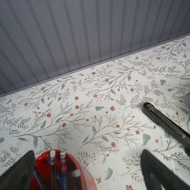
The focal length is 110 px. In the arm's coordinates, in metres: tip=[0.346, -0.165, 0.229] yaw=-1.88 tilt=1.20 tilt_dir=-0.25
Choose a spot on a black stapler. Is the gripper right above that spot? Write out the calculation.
Black stapler: pixel (173, 128)
Where the gripper would land: (101, 182)
Offset right in the picture ~ 0.197 m
Offset up in the picture ~ 0.096 m
Picture right, in the arm's axes = (cos(yaw), sin(yaw)) = (cos(-1.88), sin(-1.88)) = (-0.304, -0.953)
Picture up, in the arm's axes = (-sin(yaw), cos(yaw)) = (0.953, -0.304)
Move = offset right * picture right + offset up * picture up = 0.197 * (-0.304, -0.953) + 0.096 * (0.953, -0.304) = (0.032, -0.217) m
Goal = tip + move = (0.346, -0.165) + (0.032, -0.217) = (0.378, -0.382) m
Distance to move = sqrt(0.032**2 + (-0.217)**2) = 0.219 m
Lined up (within 0.02 m)? 0.219 >= 0.02, so no
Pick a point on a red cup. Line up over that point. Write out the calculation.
Red cup: pixel (66, 172)
Where the gripper would land: (101, 182)
Offset right in the picture ~ -0.037 m
Offset up in the picture ~ -0.001 m
Picture right, in the arm's axes = (cos(yaw), sin(yaw)) = (cos(-1.88), sin(-1.88)) = (-0.304, -0.953)
Picture up, in the arm's axes = (-sin(yaw), cos(yaw)) = (0.953, -0.304)
Move = offset right * picture right + offset up * picture up = -0.037 * (-0.304, -0.953) + (-0.001) * (0.953, -0.304) = (0.010, 0.036) m
Goal = tip + move = (0.346, -0.165) + (0.010, 0.036) = (0.356, -0.129) m
Distance to move = sqrt(0.010**2 + 0.036**2) = 0.037 m
Lined up already (within 0.02 m)? 0.037 >= 0.02, so no
